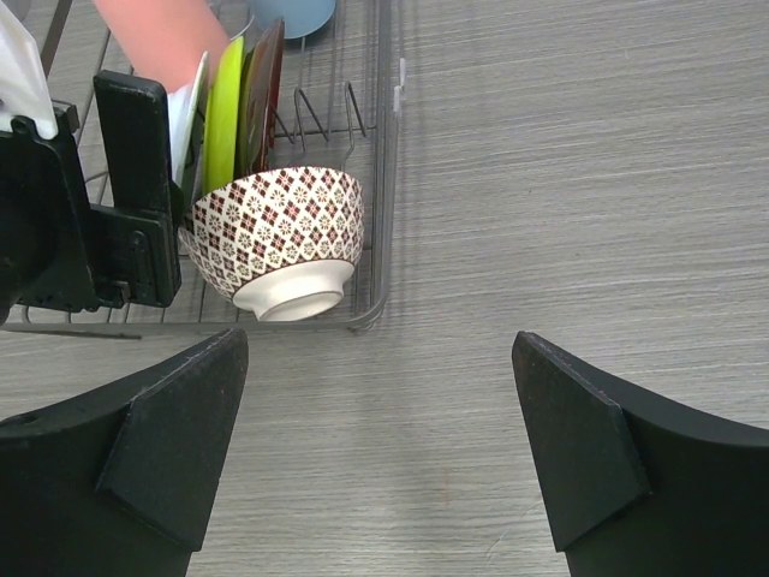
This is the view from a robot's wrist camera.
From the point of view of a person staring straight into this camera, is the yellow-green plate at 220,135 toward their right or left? Right
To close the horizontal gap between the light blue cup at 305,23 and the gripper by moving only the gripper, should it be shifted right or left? Left
